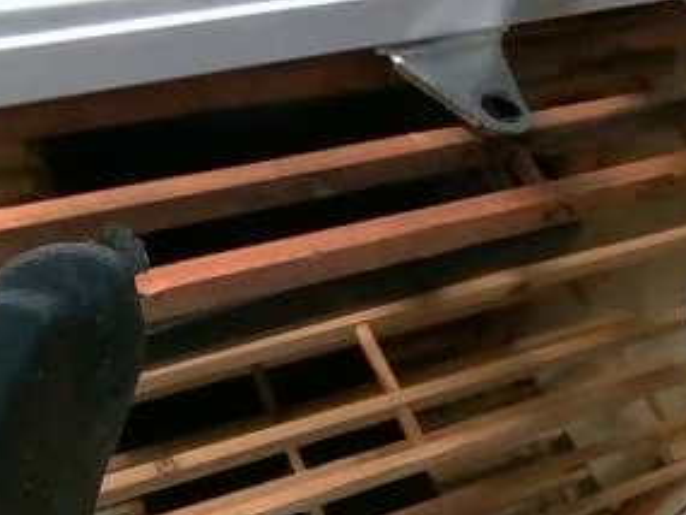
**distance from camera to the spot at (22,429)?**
6.9 cm

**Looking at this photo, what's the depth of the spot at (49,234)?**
25.6 cm

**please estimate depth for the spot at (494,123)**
29.4 cm

